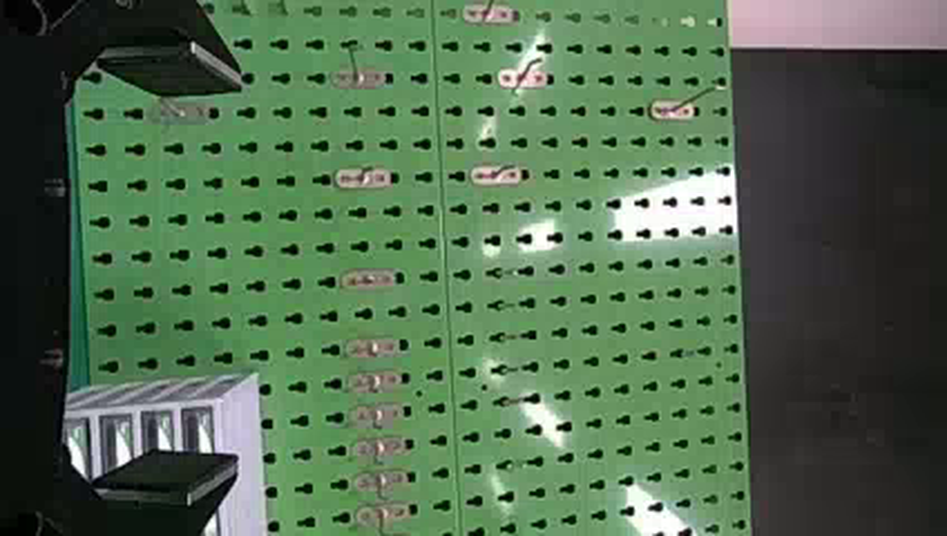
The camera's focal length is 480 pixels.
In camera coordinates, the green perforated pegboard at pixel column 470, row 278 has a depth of 0.760 m.
